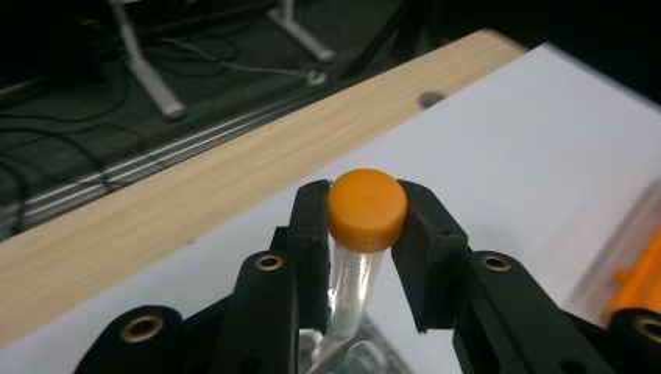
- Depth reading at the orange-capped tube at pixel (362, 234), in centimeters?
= 8.6
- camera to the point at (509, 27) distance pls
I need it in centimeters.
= 98.3
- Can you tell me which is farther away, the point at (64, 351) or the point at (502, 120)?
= point at (502, 120)
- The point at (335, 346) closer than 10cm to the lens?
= No
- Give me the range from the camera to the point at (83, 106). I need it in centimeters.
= 123.5
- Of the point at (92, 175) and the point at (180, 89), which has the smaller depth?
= point at (92, 175)
